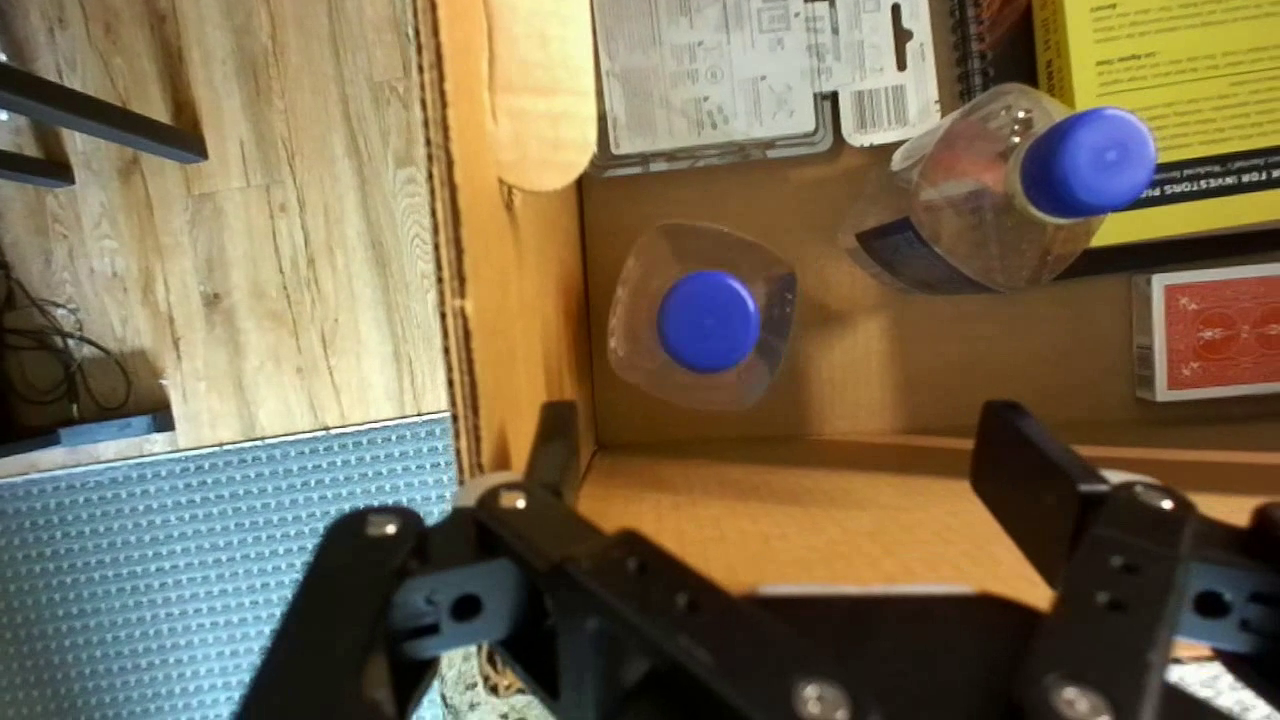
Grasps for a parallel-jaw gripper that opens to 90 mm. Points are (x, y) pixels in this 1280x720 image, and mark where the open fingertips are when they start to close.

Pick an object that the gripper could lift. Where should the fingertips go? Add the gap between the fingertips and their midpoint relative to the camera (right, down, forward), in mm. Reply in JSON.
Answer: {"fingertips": [[695, 196], [702, 422]], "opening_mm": 76, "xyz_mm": [18, -17, 244]}

